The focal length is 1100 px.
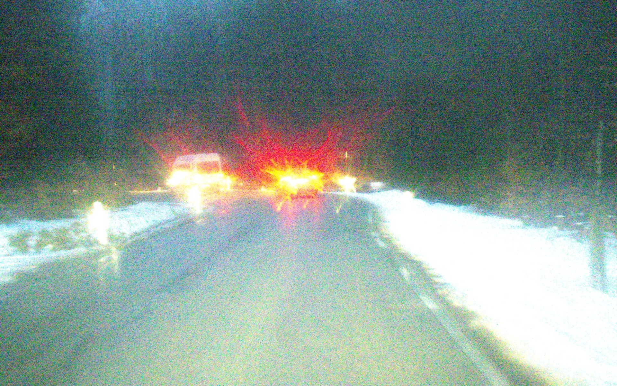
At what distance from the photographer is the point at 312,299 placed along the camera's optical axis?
12596mm

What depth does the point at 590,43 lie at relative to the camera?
33030mm

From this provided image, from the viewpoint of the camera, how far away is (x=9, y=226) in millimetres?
23917

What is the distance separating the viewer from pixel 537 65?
130 ft

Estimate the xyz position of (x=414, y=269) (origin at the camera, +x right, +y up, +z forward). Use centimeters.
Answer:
(164, -122, 1677)

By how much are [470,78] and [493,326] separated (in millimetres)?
22670

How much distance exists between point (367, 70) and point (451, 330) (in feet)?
181

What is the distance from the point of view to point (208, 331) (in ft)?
34.4

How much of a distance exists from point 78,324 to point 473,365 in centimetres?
438

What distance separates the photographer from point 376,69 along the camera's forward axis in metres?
65.2

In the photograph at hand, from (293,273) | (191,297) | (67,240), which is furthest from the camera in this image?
(67,240)

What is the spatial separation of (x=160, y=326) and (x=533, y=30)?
2541 centimetres

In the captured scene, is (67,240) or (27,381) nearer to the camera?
(27,381)

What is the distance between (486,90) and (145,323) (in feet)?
96.7

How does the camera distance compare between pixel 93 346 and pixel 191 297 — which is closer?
pixel 93 346

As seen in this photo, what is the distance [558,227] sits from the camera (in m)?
25.9

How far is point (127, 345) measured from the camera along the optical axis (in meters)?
9.53

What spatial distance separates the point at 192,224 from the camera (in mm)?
40101

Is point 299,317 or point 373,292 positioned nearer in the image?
point 299,317

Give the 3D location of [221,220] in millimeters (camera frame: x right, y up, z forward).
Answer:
(-3105, -1145, 40052)

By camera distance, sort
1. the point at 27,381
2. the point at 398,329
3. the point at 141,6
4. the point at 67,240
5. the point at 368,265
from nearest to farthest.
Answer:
the point at 27,381
the point at 398,329
the point at 368,265
the point at 67,240
the point at 141,6

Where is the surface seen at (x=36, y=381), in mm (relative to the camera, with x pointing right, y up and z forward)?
(-1943, -1372, 7915)

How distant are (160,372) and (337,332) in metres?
2.58
